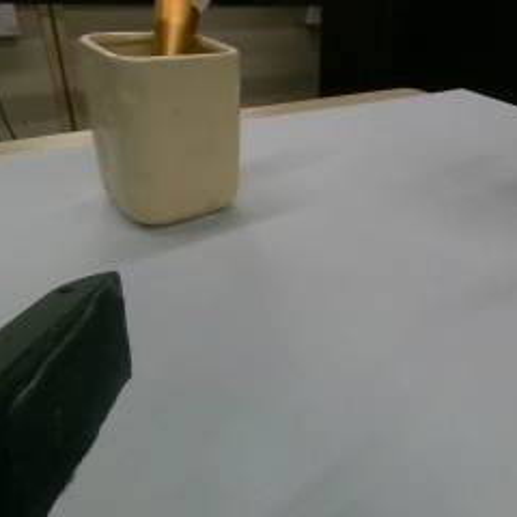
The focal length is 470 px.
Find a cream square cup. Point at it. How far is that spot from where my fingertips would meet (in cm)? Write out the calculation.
Where the fingertips would meet: at (340, 285), depth ≈ 11.2 cm
Cream square cup: at (162, 98), depth ≈ 26.4 cm
Forward = object depth - fingertip depth = 26.4 - 11.2 = 15.2 cm
Right of the fingertips ≈ -8.6 cm
Down from the fingertips ≈ -9.7 cm
Straight-line distance = √(forward² + right² + down²) = √(15.2² + (-8.6)² + (-9.7)²) = 20.0 cm
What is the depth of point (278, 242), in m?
0.311
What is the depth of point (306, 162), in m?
0.428
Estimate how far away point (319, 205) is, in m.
0.360
